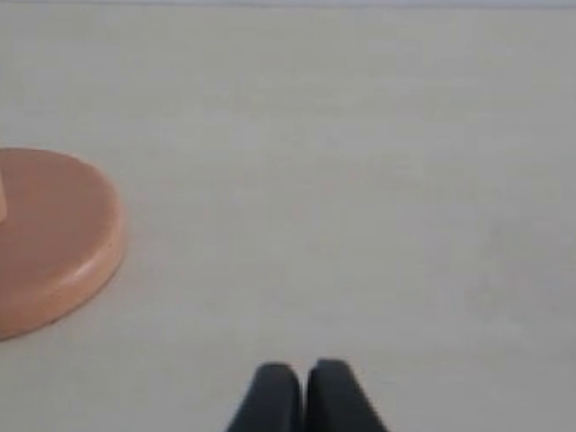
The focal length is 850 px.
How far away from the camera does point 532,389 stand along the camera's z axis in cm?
34.8

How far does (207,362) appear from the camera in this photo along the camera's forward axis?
36.0 centimetres

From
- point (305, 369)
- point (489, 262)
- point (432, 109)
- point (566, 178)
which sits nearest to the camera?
point (305, 369)

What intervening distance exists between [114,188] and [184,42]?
21.0cm

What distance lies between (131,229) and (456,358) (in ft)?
0.58

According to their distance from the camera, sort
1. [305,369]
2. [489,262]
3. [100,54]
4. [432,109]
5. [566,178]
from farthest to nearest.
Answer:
[100,54] → [432,109] → [566,178] → [489,262] → [305,369]

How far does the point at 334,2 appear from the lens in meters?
0.67

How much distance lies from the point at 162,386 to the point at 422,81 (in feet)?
1.01

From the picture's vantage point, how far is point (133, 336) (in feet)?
1.22

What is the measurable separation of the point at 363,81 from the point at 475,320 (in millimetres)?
235

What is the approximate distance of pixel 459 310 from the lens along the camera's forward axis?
38.6 centimetres

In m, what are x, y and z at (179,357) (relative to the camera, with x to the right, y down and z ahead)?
(-0.046, 0.060, 0.363)

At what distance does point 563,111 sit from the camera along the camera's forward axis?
1.767 feet

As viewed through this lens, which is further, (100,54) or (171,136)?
(100,54)

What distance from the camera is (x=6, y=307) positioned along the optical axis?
0.36 m

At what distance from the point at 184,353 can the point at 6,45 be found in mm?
340

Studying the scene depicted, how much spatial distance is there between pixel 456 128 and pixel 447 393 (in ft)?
0.71

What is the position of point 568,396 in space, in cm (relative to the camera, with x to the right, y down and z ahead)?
(11.4, 7.4, 34.6)

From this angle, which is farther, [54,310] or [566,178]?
[566,178]

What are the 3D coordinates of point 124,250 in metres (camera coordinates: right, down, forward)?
(-0.079, 0.017, 0.415)

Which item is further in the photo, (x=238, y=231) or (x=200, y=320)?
(x=238, y=231)

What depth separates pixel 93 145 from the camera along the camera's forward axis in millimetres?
500

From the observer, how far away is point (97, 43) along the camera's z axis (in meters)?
0.61
